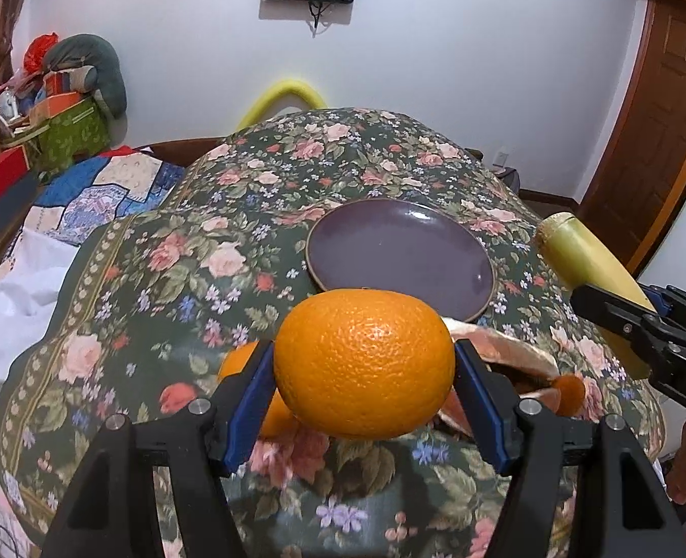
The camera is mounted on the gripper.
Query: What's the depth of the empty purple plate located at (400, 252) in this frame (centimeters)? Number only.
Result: 33.0
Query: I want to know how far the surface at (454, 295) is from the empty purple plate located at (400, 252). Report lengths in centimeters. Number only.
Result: 7.7
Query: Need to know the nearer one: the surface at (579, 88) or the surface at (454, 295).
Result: surface at (454, 295)
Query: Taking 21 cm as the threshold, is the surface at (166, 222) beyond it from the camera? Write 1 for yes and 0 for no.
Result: 1
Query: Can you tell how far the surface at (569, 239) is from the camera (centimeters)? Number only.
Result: 13.3
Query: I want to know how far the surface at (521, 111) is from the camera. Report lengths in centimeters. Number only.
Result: 139.5
